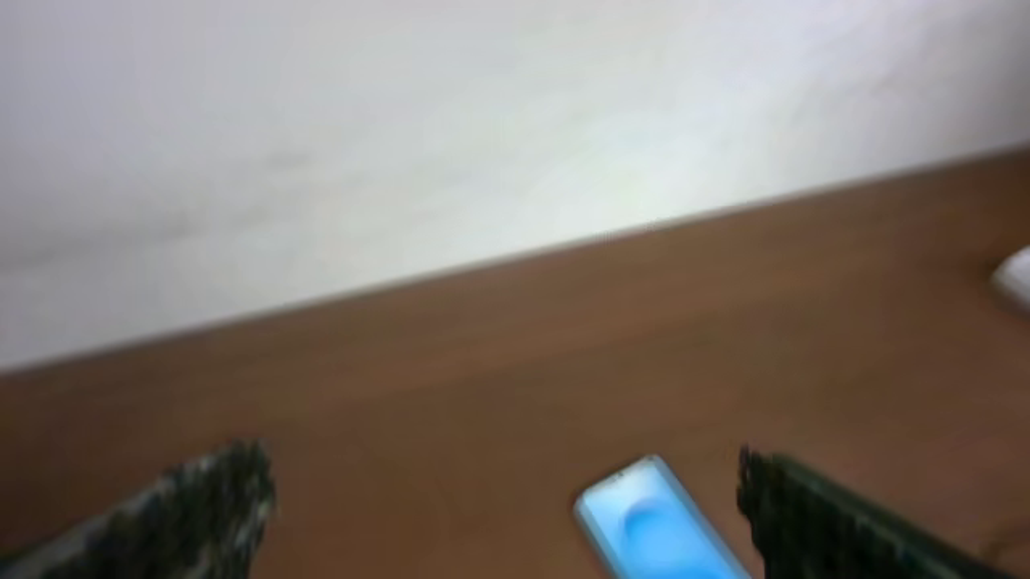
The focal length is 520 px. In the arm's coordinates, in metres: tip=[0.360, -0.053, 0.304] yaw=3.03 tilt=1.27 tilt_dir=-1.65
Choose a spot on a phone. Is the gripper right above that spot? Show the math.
Phone: pixel (655, 539)
Going straight down, the gripper lands: below the image
Gap right in the image: about 0.076 m
Gap up in the image: about 0.102 m
Image right, in the arm's axes = (cos(yaw), sin(yaw)) = (cos(3.03), sin(3.03)) = (-0.994, 0.111)
Image up, in the arm's axes = (-sin(yaw), cos(yaw)) = (-0.111, -0.994)
Move = gap right * image right + gap up * image up = 0.076 * (-0.994, 0.111) + 0.102 * (-0.111, -0.994) = (-0.087, -0.093) m
Goal = tip + move = (0.360, -0.053) + (-0.087, -0.093) = (0.273, -0.146) m
Length of the move = sqrt((-0.087)^2 + (-0.093)^2) = 0.127 m
Lined up (within 0.02 m)? 0.127 >= 0.02, so no
